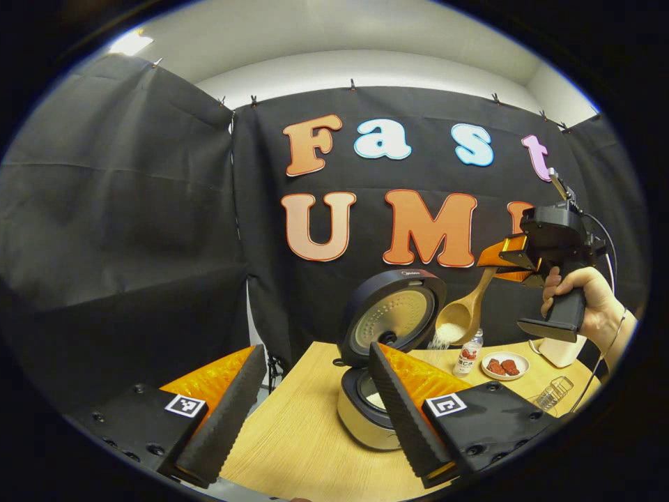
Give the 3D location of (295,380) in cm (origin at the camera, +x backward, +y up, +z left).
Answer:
(-56.7, -45.0, 11.0)

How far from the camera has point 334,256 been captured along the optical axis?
0.859m

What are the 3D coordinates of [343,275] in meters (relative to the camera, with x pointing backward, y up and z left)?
(-0.865, -0.110, -0.038)

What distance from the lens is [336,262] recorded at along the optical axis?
86.4cm

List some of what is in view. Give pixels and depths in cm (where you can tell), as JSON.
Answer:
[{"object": "wooden spoon", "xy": [460, 319], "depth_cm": 30.8}, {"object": "rice cooker", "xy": [363, 424]}, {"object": "wire holder", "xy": [553, 390]}, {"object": "wooden table", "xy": [299, 446]}]

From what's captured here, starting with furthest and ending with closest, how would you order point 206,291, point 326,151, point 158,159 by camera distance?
point 326,151 > point 206,291 > point 158,159

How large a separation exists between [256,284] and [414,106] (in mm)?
1168

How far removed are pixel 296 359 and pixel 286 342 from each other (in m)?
0.132

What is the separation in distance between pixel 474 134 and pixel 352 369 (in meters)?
1.044

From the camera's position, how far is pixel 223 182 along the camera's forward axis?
32.91 inches

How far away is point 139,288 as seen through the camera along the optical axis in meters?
0.422

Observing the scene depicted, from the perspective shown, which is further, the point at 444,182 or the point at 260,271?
the point at 260,271

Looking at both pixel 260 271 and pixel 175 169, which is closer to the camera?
pixel 175 169

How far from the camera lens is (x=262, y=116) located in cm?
86.9

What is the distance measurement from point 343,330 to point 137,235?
0.597 metres

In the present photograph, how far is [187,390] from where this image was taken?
7.0 centimetres

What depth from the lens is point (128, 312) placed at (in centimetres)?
37.1

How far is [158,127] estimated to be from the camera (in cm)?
45.5
